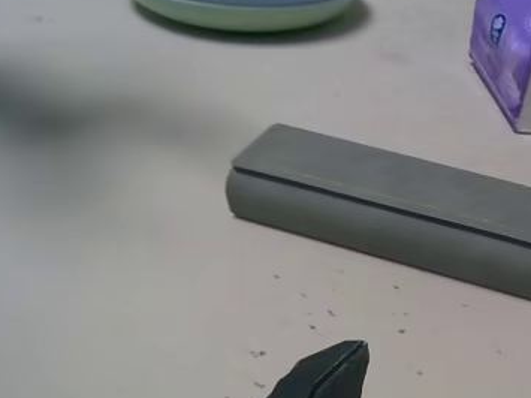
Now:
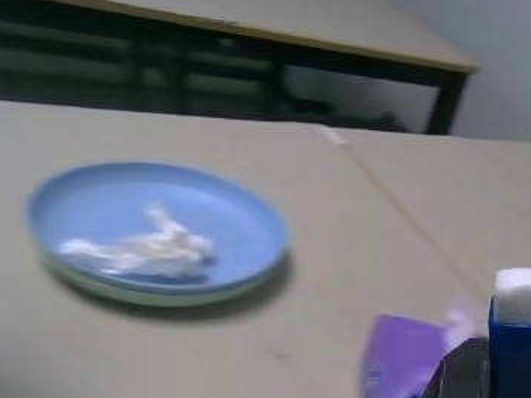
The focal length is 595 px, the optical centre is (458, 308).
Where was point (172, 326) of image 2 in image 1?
[280, 46]
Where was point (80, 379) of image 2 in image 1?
[219, 81]
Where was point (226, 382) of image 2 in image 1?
[351, 75]
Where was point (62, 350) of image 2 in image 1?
[191, 65]
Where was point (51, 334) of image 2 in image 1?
[176, 56]
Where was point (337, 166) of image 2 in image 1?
out of view
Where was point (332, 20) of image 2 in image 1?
out of view
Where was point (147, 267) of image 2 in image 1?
out of view
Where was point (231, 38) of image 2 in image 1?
out of view
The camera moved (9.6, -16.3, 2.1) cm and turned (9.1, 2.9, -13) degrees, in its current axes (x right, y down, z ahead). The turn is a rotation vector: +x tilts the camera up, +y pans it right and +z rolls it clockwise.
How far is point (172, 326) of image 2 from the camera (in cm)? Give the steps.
Same point in image 1: (280, 46)
Lens distortion: small
Without the rotation = (280, 46) rotated by (-9.1, -2.9, 13) degrees = (309, 115)
Parallax in y = 115 - 326 = -211 px
Pixels from centre = 115 - 308 = -193 px
Depth = (focal length * move down - pixels from centre * move ahead) / parallax = (595 * (-16.3) - (-193) * 2.1) / (-211) = (-9698.5 - (-405.3)) / (-211) = -9293.2 / (-211) = 44.0 cm
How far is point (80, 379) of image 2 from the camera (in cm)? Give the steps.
Same point in image 1: (219, 81)
Lens distortion: too large to triangulate
Estimated depth ~ 37.2 cm
